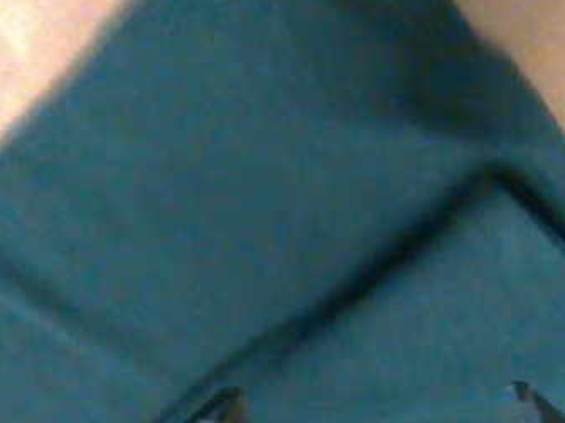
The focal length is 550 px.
**Question:** From where the camera sits, does point (493, 187) lie nearer than point (32, 9)?
**Answer:** Yes

**Question:** Distance to point (113, 128) exceeds distance to point (483, 267) by how much, in centimeters? Roughly is fine.
**Answer:** 6

**Question:** From this vantage point, how far off is point (71, 366), in centimeters? Roughly is fine.
**Answer:** 27

